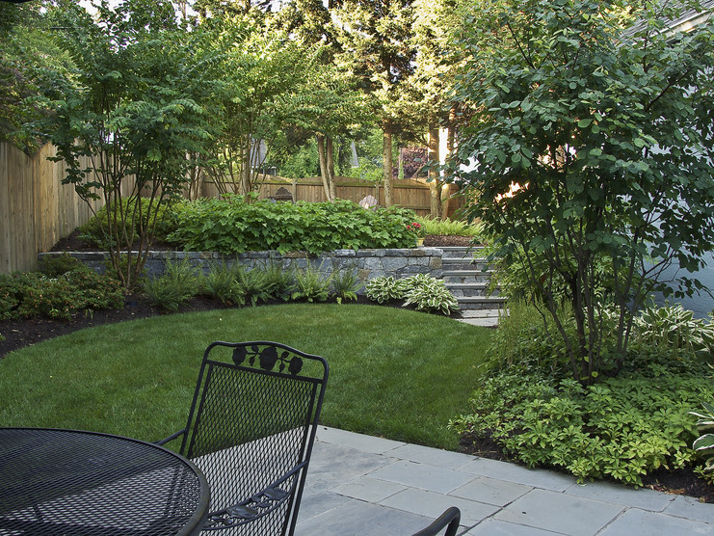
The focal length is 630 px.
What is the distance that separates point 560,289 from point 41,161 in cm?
669

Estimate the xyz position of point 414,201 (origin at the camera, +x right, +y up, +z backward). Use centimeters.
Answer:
(176, 202, -1947)

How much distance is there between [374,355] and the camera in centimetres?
553

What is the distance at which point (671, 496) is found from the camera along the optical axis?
9.36 feet

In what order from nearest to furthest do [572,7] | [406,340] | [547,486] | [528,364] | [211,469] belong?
[211,469], [547,486], [572,7], [528,364], [406,340]

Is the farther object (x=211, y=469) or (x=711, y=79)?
(x=711, y=79)

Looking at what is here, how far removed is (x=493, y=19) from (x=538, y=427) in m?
2.37

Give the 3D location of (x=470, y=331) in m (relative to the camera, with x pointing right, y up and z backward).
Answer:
(1.16, -0.64, -6.52)

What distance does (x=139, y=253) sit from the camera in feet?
24.8

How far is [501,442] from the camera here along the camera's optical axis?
136 inches

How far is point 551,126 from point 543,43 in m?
0.47

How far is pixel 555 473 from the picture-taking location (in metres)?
3.14

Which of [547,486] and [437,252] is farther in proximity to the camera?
[437,252]

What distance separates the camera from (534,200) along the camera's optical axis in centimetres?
387

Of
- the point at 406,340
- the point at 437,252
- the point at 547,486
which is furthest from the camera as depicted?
the point at 437,252

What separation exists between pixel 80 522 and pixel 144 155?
247 inches

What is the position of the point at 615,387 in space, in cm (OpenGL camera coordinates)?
(148, -68, -370)

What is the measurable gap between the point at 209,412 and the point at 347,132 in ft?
50.5

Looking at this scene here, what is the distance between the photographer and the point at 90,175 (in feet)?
32.4

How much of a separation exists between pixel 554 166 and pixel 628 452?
170cm

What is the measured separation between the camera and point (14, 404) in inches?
155

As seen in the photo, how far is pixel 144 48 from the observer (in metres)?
6.82

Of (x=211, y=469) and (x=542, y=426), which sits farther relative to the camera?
(x=542, y=426)
